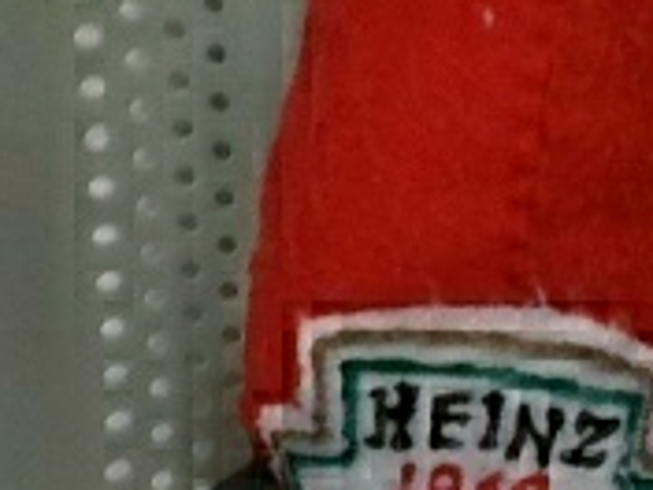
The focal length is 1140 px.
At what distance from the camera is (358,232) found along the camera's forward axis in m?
0.14

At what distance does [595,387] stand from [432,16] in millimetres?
48

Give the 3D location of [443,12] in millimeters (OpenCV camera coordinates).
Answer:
(14, -27, 138)

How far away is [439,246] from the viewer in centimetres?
13.6

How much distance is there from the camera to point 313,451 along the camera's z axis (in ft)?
0.45

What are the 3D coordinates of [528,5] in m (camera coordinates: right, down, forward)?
(0.023, -0.028, 0.136)

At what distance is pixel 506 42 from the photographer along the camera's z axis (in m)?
0.14

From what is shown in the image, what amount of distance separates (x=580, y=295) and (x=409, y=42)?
36 mm

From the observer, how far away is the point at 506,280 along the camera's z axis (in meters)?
0.14

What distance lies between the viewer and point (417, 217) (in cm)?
13.6

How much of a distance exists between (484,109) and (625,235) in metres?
0.02

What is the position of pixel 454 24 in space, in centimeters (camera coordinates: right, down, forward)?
(1.5, -2.6, 13.7)

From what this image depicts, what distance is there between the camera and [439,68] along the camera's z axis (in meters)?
0.14

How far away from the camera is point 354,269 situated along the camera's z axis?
0.14 meters

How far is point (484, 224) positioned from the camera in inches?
5.32

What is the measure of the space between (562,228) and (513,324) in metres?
0.01
